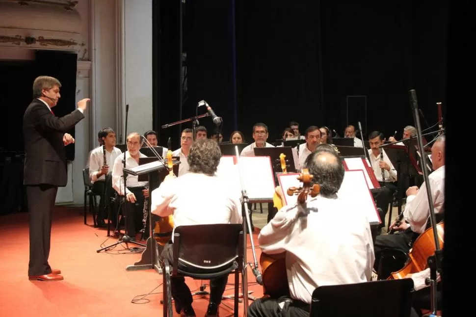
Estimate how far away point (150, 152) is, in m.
6.902
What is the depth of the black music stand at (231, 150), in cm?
675.0
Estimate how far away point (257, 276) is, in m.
2.520
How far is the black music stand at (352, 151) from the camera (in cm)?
635.5
